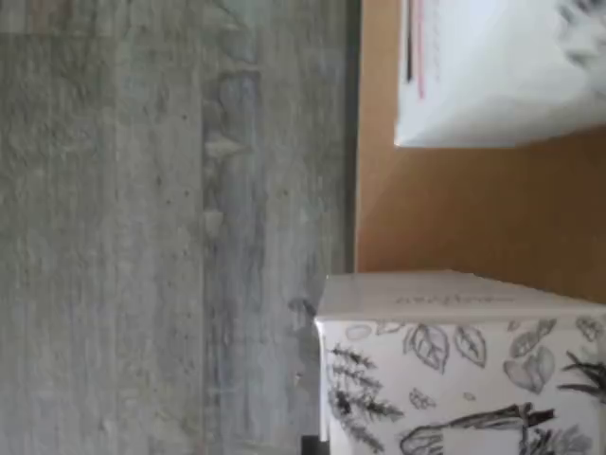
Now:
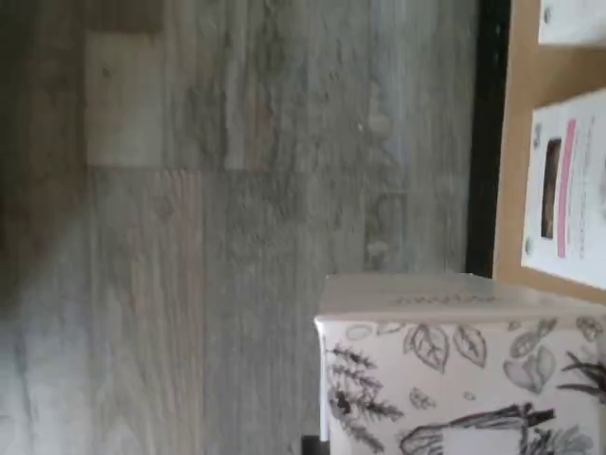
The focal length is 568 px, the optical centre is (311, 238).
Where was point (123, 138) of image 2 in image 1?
out of view
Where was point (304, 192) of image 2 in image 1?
[112, 65]
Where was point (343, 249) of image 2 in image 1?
[170, 147]
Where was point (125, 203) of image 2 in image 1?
out of view
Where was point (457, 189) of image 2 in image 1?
[331, 65]
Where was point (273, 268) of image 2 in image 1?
[69, 172]
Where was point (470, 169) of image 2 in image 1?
[347, 37]
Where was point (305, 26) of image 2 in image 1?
out of view
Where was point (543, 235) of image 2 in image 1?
[408, 82]
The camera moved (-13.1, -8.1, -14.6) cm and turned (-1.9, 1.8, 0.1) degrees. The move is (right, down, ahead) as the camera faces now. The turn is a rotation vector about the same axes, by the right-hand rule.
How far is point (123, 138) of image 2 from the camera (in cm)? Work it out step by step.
In image 1: out of view, so can't triangulate
Estimated depth ≈ 48.2 cm
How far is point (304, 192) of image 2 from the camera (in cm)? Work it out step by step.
In image 1: (112, 65)
Lens distortion: small
Without the rotation = (112, 65) rotated by (1.9, -1.8, -0.1) degrees = (89, 42)
Disparity in x = 89 − 304 = -215 px
Pixels from centre = 89 − 311 = -222 px
Depth = (focal length × move right − pixels from centre × move ahead) / disparity = (568 × (-13.1) − (-222) × (-14.6)) / (-215) = (-7440.8 − 3241.2) / (-215) = -10682 / (-215) = 49.7 cm
